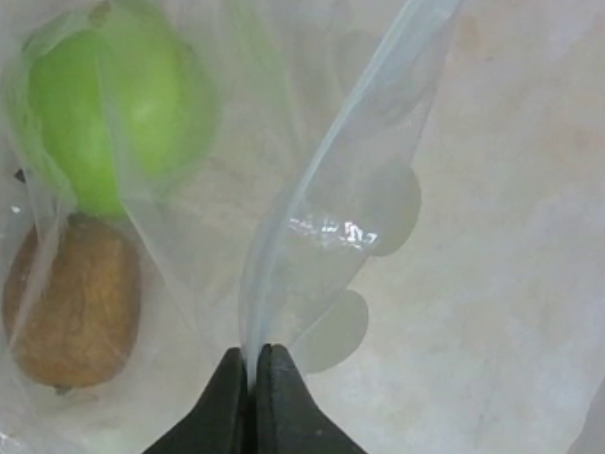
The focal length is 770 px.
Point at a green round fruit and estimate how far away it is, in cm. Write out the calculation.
Location: (105, 68)
Opposite edges: (21, 153), (197, 58)
Size in pixels = sqrt((197 - 21)^2 + (153 - 58)^2) = 200 px
True size: about 7.1 cm
Distance from the camera = focal length * true size / size in pixels = 770 * 7.1 / 200 = 27.3 cm
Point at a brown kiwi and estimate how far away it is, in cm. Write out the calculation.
Location: (75, 339)
Opposite edges: (72, 216), (72, 387)
Size in pixels = 387 - 216 = 171 px
True size: about 7.0 cm
Distance from the camera = focal length * true size / size in pixels = 770 * 7.0 / 171 = 31.5 cm
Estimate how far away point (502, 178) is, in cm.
37.9
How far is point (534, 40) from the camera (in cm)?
38.4
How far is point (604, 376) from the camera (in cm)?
39.4
